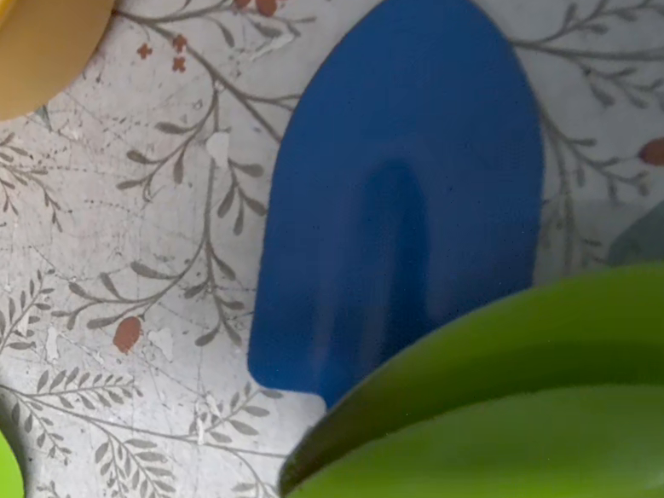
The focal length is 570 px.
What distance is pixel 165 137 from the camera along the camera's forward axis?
0.542ft

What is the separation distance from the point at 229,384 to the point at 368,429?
47mm

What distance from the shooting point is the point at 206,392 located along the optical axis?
0.539 feet

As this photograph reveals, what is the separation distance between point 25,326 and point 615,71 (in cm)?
16.3

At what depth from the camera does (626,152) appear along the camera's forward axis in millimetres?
165

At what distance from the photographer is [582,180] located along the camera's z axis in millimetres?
165

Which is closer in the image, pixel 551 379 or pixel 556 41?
pixel 551 379

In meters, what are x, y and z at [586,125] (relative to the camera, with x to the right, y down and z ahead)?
(0.053, -0.024, 0.165)

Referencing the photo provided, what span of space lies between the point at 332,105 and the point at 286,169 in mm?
18

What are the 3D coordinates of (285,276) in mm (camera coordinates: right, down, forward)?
(-13, 7, 158)

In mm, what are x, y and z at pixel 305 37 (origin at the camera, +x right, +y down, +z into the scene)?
(-9, -50, 164)

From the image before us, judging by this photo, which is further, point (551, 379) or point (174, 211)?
point (174, 211)

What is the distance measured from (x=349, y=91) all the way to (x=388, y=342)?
59mm

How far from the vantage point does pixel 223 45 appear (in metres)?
0.17

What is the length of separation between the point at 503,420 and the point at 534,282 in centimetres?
3.9

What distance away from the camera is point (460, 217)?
15.9 centimetres

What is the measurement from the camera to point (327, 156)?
0.525ft

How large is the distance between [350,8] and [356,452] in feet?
0.34

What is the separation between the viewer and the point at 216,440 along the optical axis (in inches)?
6.45

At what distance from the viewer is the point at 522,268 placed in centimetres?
15.7
